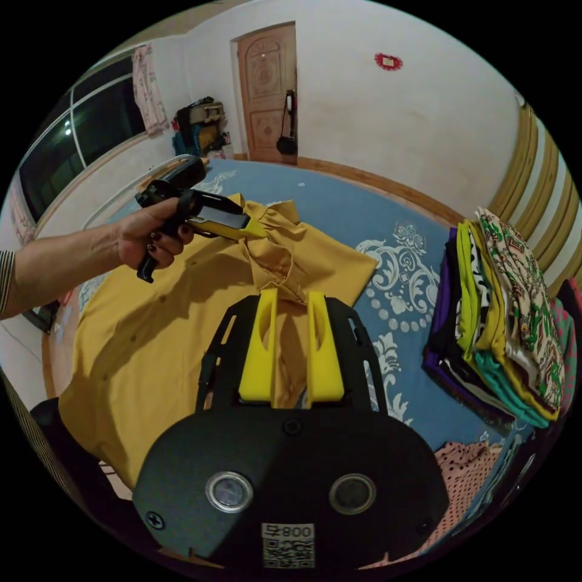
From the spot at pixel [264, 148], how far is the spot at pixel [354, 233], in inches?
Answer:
142.6 in
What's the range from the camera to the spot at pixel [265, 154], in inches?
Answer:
107.9 in
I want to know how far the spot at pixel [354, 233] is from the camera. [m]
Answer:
0.455 m
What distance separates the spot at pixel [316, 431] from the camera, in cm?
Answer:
4.4 cm
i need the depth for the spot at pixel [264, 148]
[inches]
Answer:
104.0 in
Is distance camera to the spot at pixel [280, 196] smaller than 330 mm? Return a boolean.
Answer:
false
